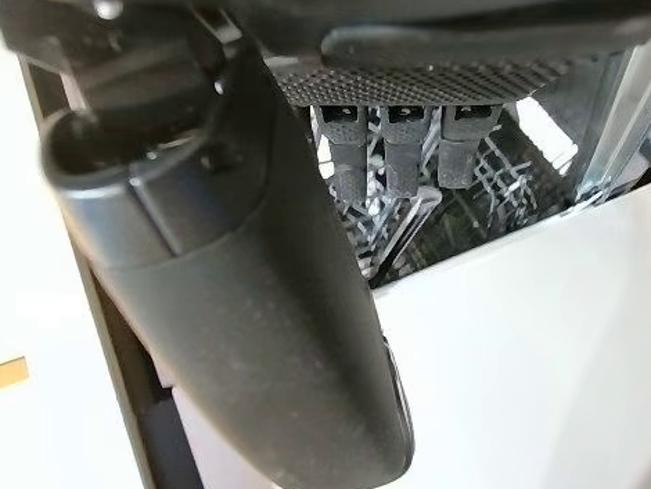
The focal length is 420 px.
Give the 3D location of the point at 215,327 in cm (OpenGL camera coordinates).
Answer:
(-1.5, -1.2, -6.0)

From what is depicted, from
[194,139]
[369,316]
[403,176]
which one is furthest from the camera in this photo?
[403,176]

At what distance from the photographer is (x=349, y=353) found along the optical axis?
2.71 inches

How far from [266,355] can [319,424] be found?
0.062 ft

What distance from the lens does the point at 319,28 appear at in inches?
2.24

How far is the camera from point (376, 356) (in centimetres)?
7.5

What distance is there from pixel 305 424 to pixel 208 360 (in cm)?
2.1

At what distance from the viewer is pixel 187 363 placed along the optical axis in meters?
0.064

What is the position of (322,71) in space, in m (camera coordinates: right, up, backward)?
(0.000, 0.033, -0.083)

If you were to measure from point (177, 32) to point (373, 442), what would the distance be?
73 mm

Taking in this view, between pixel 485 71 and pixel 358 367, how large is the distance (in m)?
0.062

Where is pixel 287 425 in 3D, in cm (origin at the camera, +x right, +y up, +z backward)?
(-0.6, -3.1, -7.1)

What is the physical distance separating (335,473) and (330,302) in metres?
0.039

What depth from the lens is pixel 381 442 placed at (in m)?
0.079

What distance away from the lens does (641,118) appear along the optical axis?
38.4 cm

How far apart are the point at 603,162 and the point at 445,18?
1.699 feet

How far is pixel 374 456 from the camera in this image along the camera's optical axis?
8.0 cm

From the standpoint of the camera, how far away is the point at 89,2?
0.053 m

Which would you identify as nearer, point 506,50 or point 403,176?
point 506,50

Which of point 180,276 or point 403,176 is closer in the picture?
point 180,276

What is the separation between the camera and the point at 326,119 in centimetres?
14.3

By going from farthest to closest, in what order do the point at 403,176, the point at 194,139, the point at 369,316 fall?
the point at 403,176, the point at 369,316, the point at 194,139

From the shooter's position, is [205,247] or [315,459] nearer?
[205,247]
